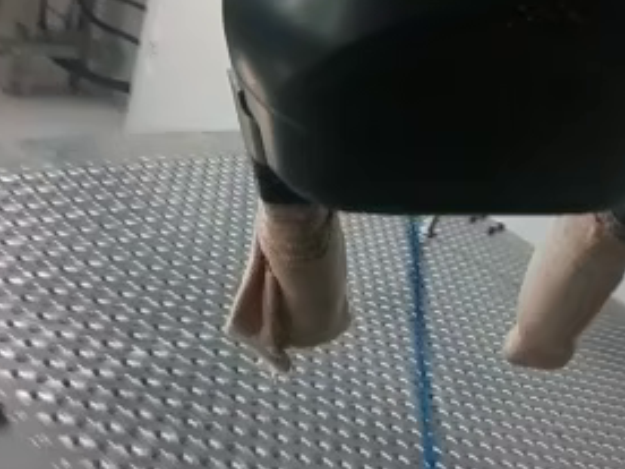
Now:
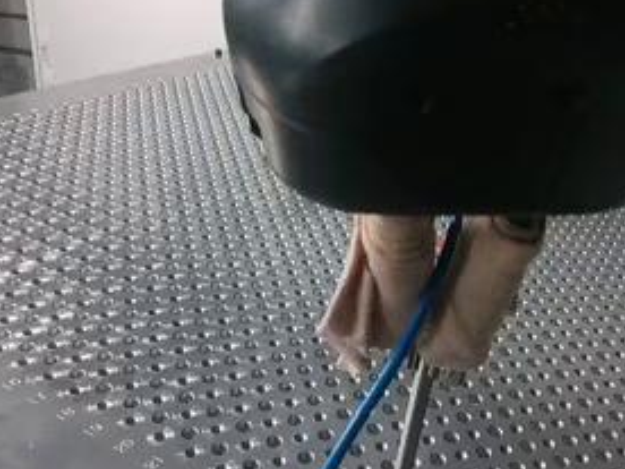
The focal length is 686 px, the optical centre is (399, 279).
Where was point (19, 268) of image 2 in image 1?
[127, 360]
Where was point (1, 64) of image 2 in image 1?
[105, 43]
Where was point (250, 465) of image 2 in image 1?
out of view
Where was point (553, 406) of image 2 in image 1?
out of view
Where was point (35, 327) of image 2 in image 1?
[134, 445]
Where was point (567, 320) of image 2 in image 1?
out of view
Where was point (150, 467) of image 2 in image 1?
out of view
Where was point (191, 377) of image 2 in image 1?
out of view
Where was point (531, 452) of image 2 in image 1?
out of view
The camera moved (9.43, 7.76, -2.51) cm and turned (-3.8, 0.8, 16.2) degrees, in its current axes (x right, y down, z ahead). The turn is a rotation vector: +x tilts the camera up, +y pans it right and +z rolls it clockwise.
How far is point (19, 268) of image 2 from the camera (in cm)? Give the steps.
Match in image 1: (127, 360)
Lens distortion: small
Corrected for the turn = (127, 360) rotated by (3.8, -0.8, -16.2) degrees = (146, 389)
Shift in x = 146 - 19 = 127 px
Pixels from centre = 146 - 399 = -253 px
Depth = (focal length * move right - pixels from centre * move ahead) / shift = (686 * 9.43 - (-253) * (-2.51)) / 127 = (6468.98 - 635.03) / 127 = 5833.95 / 127 = 45.9 cm
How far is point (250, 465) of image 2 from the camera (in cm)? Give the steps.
Match in image 1: out of view, so can't triangulate
Depth by eye ≈ 35.7 cm
